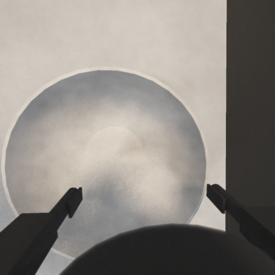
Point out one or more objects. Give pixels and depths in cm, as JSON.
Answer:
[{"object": "bowl", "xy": [105, 155], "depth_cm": 23.3}]

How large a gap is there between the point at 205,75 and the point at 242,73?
2.08 inches

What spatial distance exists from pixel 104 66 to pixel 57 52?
0.06 meters

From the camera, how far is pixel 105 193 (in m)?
0.23

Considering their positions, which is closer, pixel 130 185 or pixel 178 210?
pixel 178 210

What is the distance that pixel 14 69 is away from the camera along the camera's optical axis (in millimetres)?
213

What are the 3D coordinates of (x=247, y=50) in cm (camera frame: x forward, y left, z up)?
(23.2, -15.2, 12.1)

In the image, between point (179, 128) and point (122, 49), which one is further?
point (122, 49)

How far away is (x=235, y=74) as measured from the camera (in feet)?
0.77

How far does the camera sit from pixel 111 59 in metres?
0.22

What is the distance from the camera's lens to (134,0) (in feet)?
0.70

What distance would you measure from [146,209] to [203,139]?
11.8cm

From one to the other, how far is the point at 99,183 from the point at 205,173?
0.14 metres

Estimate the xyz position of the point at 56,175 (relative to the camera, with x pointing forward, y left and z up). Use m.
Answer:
(0.208, 0.101, -0.046)

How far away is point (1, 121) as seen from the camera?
0.22m

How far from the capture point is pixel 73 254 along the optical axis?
0.17 metres

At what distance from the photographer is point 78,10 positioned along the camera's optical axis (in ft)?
0.69

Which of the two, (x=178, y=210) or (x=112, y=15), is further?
(x=112, y=15)
